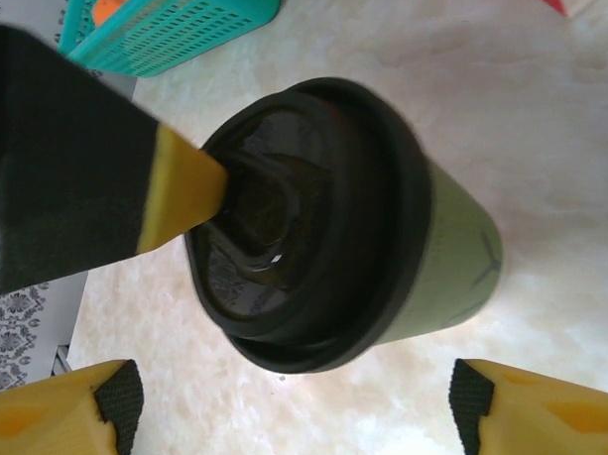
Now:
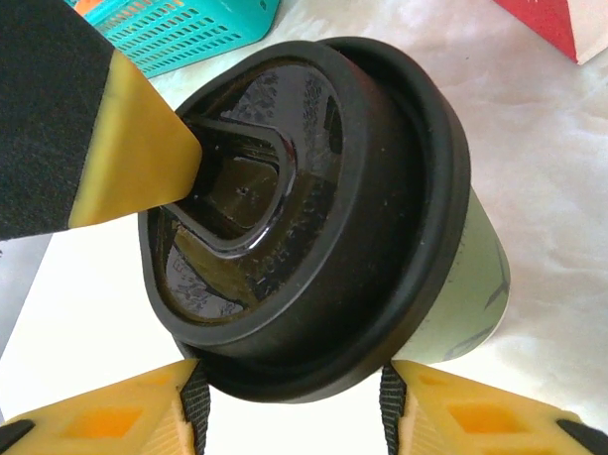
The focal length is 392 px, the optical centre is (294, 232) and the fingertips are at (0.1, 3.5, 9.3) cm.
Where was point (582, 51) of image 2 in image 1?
[571, 4]
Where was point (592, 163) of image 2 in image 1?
[584, 111]
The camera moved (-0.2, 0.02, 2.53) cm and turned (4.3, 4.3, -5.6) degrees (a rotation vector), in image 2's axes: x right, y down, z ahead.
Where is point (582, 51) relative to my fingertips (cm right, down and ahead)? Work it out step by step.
In image 1: (571, 4)
Lens distortion: small
Corrected for the turn = (571, 4) rotated by (-4.3, -4.3, 5.6) degrees = (538, 75)
Disparity in x = 538 - 582 = -44 px
Pixels from centre = 538 - 294 = 244 px
Depth = (focal length · move right - pixels from centre · move ahead) / disparity = (392 · (-0.2) - 244 · 2.53) / (-44) = (-78.4 - 617.32) / (-44) = -695.72 / (-44) = 15.8 cm
Right of the camera ≈ 11.8 cm
Down from the camera ≈ -7.4 cm
From the fingertips = (right, down, depth) - fingertips = (11.8, -7.4, 15.8) - (0.1, 3.5, 9.3) = (11.7, -10.9, 6.5) cm
Between the fingers? no
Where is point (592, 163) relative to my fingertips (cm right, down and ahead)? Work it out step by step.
In image 1: (584, 111)
Lens distortion: small
Corrected for the turn = (584, 111) rotated by (-4.3, -4.3, 5.6) degrees = (545, 173)
Disparity in x = 545 - 592 = -47 px
Pixels from centre = 545 - 294 = 251 px
Depth = (focal length · move right - pixels from centre · move ahead) / disparity = (392 · (-0.2) - 251 · 2.53) / (-47) = (-78.4 - 635.03) / (-47) = -713.43 / (-47) = 15.2 cm
Right of the camera = (x - centre x) · depth / focal length = (592 - 294) · 15.2 / 392 = 11.6 cm
Down from the camera = (y - centre y) · depth / focal length = (163 - 232) · 15.2 / 392 = -2.7 cm
From the fingertips = (right, down, depth) - fingertips = (11.6, -2.7, 15.2) - (0.1, 3.5, 9.3) = (11.5, -6.2, 5.9) cm
Between the fingers? no
